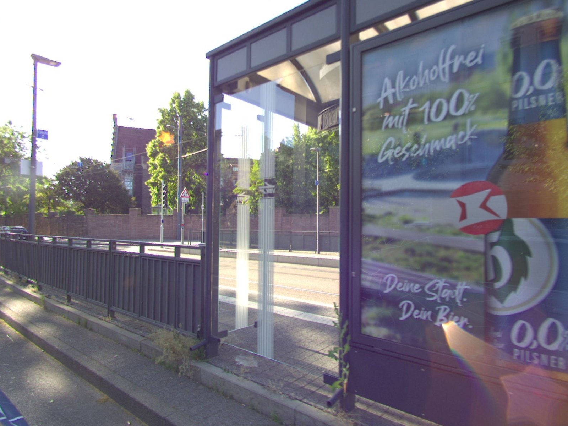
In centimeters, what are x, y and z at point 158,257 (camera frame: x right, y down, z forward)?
(-609, 211, 1694)

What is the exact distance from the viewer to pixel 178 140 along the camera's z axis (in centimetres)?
3519

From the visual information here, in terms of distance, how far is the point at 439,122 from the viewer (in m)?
1.98

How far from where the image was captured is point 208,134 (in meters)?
3.12

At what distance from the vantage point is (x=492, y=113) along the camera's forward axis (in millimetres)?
1834

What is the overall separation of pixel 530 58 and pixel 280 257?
1282 cm

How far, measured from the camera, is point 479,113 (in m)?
1.85

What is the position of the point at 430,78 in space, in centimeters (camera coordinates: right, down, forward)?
(81, -73, 201)

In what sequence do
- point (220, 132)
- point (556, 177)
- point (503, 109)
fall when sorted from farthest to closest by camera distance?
1. point (220, 132)
2. point (503, 109)
3. point (556, 177)

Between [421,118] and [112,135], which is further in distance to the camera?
[112,135]

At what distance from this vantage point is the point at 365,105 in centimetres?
217

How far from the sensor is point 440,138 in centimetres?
196

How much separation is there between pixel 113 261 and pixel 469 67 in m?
15.7

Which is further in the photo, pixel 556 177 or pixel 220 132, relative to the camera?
pixel 220 132

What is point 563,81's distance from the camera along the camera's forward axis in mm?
1637

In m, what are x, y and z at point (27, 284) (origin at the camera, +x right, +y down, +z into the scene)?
(-5.07, 1.38, 6.79)

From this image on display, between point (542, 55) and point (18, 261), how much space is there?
28.9ft

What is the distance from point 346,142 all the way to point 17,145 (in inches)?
1796

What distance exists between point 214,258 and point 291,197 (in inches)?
545

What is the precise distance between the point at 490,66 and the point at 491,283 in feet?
29.9

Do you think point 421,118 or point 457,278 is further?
point 457,278

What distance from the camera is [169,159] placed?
35457 mm

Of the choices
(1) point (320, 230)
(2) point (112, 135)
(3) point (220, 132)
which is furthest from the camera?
(2) point (112, 135)
